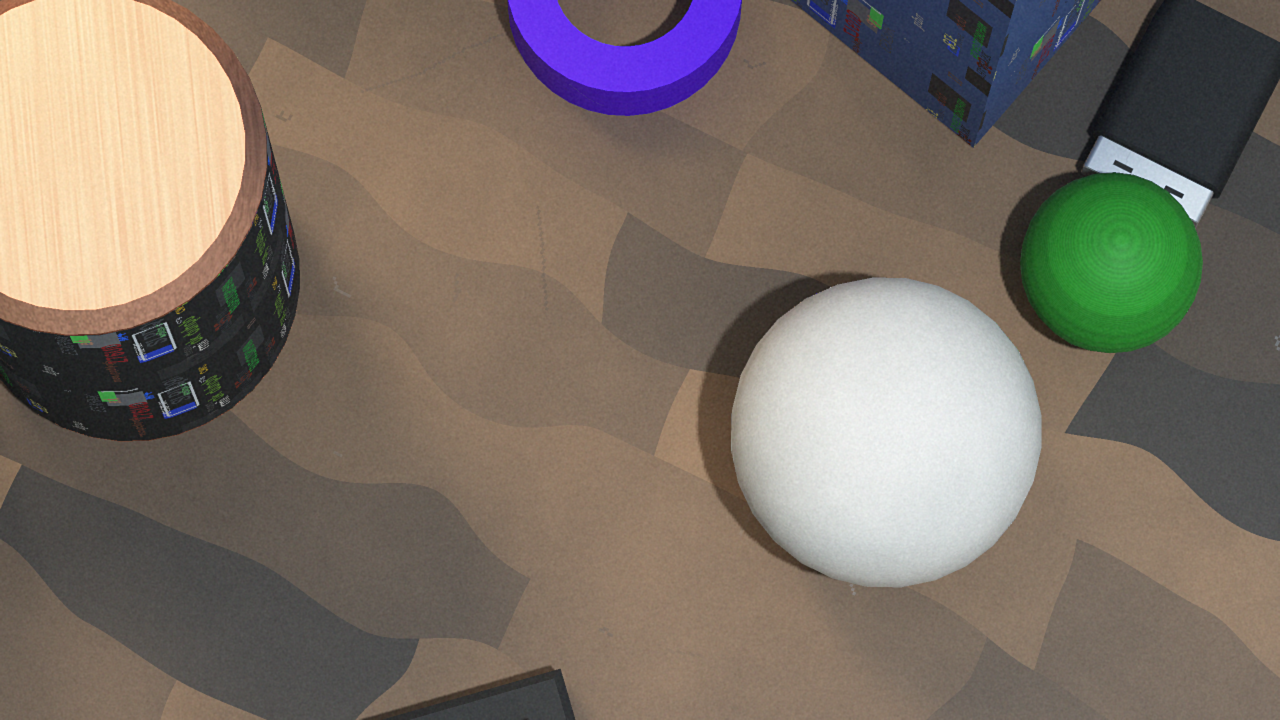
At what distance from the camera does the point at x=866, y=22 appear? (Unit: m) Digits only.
1.005

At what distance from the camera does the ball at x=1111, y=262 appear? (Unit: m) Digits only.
0.980

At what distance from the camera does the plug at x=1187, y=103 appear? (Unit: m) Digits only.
1.018

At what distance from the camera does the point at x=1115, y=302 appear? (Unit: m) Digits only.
0.982

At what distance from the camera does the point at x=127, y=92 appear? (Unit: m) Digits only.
0.914

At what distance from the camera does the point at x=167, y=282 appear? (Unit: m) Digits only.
0.905

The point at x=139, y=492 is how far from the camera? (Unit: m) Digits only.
1.007

